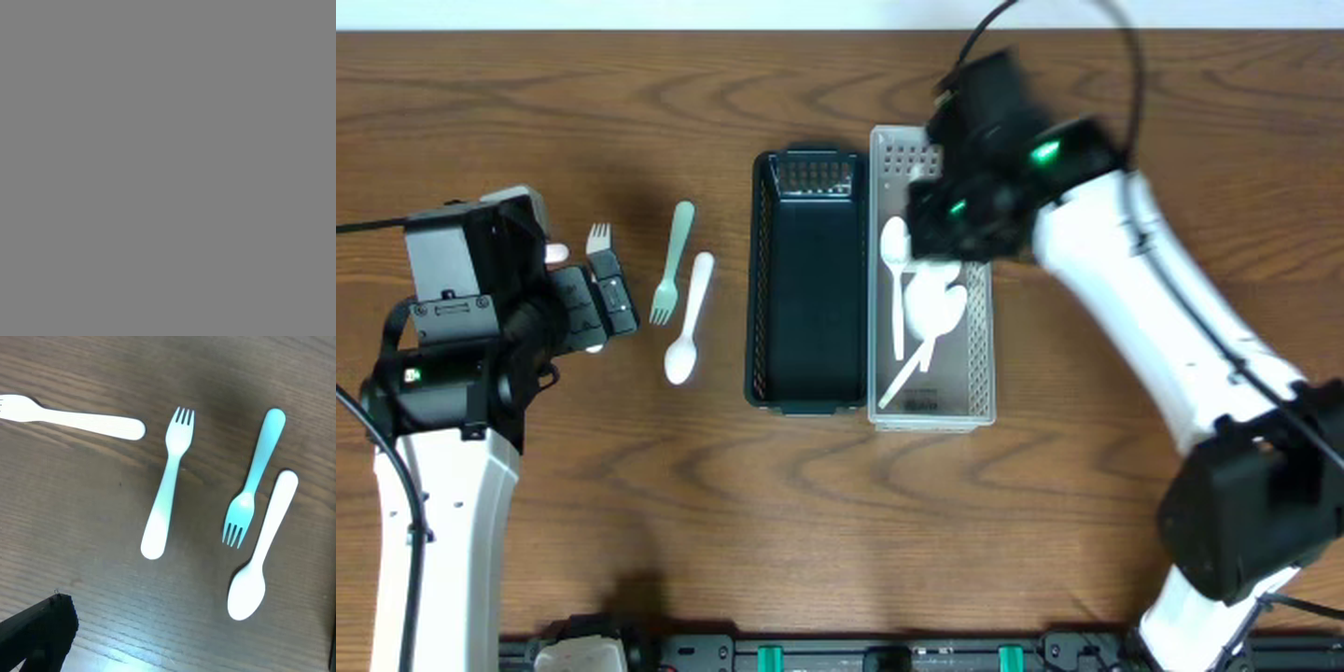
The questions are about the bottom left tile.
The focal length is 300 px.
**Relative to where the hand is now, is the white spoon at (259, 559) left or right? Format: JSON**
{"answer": "right"}

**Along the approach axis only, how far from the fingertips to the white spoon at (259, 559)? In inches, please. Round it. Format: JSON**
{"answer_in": 7}

